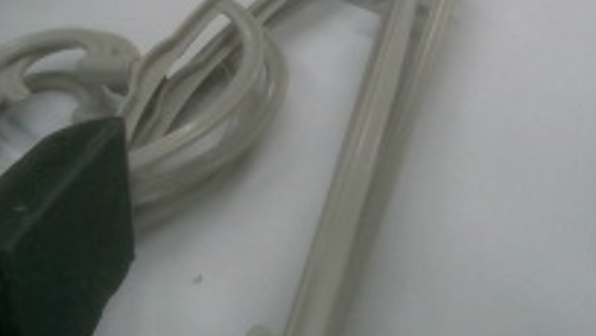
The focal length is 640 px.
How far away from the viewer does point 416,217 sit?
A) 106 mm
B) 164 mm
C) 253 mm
C
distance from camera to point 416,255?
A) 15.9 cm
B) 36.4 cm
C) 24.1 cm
C
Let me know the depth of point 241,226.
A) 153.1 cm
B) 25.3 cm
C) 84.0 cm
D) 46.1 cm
B
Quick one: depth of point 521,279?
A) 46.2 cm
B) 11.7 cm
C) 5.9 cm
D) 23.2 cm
D
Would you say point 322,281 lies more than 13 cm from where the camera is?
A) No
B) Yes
B
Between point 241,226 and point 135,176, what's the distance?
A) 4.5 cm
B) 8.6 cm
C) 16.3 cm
A
